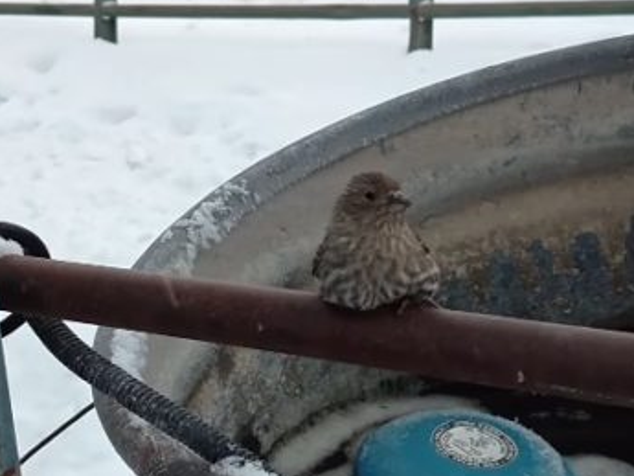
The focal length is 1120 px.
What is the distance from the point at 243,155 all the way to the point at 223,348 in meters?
3.11

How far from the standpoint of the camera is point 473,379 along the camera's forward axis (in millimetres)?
1142

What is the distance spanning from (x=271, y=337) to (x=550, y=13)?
4.84 m

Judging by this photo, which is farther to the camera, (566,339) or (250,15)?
(250,15)

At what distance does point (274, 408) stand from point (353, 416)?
0.91 ft

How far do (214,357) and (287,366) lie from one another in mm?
316

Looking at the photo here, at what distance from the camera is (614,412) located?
243 centimetres

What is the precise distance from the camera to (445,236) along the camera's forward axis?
236cm

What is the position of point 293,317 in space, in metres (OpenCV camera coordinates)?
(-0.03, 0.09, 1.22)

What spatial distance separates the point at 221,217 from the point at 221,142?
3.29 metres

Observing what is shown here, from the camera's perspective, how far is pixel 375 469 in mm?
1912

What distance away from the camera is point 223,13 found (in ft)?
21.4

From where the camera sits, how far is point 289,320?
1.22 m

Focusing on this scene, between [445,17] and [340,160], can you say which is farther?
[445,17]

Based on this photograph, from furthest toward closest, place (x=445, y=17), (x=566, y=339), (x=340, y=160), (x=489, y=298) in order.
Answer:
(x=445, y=17) → (x=489, y=298) → (x=340, y=160) → (x=566, y=339)

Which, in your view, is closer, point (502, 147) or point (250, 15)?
point (502, 147)

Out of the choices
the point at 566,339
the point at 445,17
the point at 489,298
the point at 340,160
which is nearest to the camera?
the point at 566,339

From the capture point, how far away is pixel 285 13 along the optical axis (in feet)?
20.9

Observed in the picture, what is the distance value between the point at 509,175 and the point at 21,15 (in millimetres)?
5921

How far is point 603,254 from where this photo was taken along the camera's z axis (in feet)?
8.08

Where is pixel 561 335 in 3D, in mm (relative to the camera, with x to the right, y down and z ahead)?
(238, 95, 1080)

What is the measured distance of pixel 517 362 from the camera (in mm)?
1093

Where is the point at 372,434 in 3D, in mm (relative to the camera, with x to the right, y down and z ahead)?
(103, 365, 2072)
